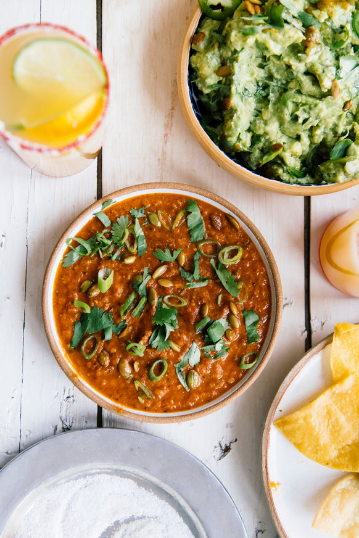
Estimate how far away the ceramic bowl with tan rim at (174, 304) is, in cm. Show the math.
Endpoints: (41, 301), (282, 301)
Real span ≈ 16.2 cm
Span in the image = 282 - 41 = 241 px
Focal length ≈ 950 px
Distance = focal length · real span / span in the image = 950 · 16.2 / 241 = 63.9 cm
